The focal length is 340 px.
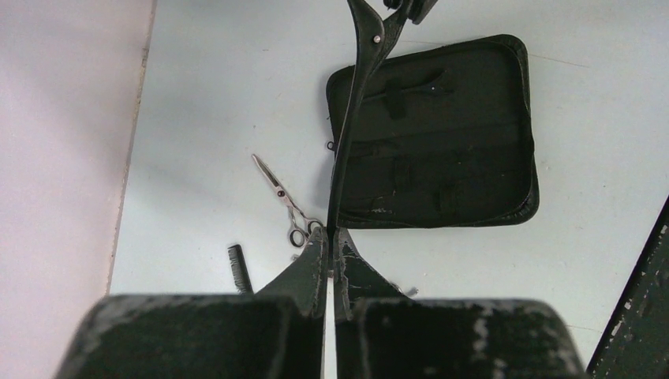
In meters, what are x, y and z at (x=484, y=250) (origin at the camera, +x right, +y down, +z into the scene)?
(0.158, 0.065, 0.361)

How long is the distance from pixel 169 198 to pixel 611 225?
23.20 inches

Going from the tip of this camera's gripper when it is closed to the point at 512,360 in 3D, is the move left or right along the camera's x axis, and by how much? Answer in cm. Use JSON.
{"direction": "right", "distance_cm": 1.7}

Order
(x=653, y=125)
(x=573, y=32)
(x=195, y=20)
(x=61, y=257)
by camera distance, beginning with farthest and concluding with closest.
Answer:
(x=61, y=257), (x=195, y=20), (x=573, y=32), (x=653, y=125)

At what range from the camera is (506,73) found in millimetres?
331

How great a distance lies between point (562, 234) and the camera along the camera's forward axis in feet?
1.083

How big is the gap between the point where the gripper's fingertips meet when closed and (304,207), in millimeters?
304

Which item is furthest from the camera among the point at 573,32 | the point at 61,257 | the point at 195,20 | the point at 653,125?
the point at 61,257

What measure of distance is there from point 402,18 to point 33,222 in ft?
2.127

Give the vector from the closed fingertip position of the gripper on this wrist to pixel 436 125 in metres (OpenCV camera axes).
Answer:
(0.110, -0.089, 0.218)

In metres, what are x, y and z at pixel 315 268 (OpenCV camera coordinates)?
(-0.006, 0.022, 0.094)

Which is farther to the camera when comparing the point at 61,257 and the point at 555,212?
the point at 61,257

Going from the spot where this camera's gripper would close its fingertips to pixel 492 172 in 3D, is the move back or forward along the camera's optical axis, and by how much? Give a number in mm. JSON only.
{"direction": "forward", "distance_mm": 188}

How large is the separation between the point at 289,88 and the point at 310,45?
2.41 inches

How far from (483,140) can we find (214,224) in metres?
0.395

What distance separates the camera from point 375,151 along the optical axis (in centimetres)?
39.6

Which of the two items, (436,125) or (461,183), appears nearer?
(461,183)

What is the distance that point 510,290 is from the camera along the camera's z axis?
35.3 cm

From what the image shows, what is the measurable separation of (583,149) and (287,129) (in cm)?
33.2

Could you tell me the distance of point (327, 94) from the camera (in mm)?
408

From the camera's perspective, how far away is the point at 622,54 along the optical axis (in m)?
0.303

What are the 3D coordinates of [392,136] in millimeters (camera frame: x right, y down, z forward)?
(64, -61, 389)

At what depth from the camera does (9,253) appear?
1.661 ft

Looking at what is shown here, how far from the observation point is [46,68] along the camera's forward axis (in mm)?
473

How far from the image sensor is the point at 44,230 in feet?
1.762

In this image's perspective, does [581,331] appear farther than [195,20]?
No

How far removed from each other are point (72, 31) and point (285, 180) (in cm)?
38.2
